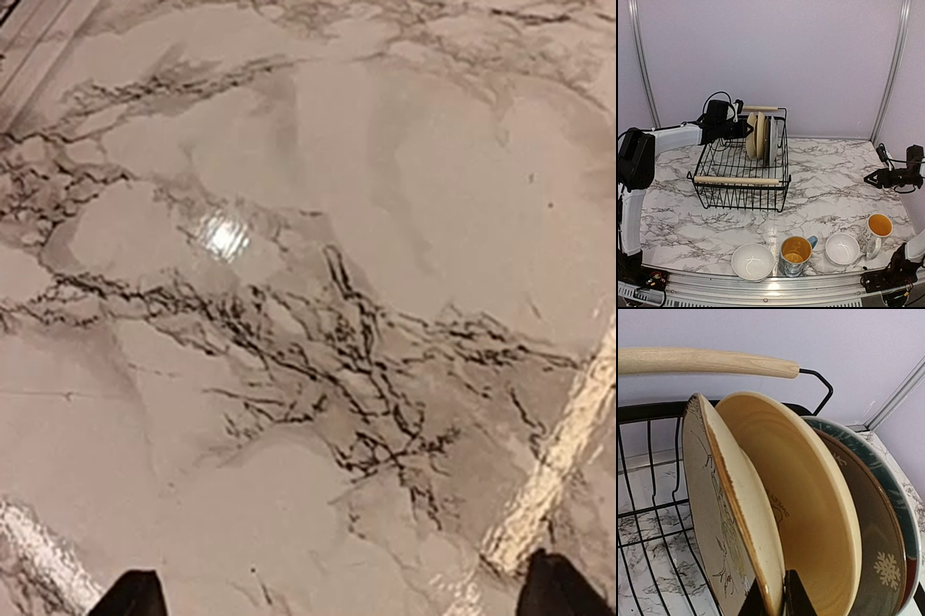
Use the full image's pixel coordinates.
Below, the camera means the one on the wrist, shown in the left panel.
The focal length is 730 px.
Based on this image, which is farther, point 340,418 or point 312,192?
point 312,192

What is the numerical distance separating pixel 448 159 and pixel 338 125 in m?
0.046

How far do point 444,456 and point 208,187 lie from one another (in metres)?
0.139

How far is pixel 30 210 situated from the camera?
1.050 feet

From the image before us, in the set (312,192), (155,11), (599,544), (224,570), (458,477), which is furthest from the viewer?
(155,11)

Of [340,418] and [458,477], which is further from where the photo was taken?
[340,418]

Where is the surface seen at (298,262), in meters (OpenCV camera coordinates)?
(-0.003, -0.016, 0.249)

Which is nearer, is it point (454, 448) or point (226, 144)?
point (454, 448)

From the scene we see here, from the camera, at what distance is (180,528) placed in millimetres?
235

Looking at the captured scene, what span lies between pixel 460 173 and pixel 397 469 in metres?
0.097

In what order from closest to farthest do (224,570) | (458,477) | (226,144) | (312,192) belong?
(458,477)
(224,570)
(312,192)
(226,144)

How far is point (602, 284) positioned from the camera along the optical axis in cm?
20.1

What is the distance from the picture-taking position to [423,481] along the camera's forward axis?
0.206 m

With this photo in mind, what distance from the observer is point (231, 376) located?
24.5 cm

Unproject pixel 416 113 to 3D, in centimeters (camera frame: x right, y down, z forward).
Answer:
(3.8, -6.8, 24.7)

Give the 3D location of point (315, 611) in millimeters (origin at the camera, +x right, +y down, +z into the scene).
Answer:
(2, 91, 207)

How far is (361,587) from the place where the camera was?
20.4 centimetres

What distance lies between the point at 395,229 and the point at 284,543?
0.351 ft

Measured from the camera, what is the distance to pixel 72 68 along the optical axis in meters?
0.345

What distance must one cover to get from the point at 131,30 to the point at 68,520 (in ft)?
0.752

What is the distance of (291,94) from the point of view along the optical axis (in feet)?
0.902

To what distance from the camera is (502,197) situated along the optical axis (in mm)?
224

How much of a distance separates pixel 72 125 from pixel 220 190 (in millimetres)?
105
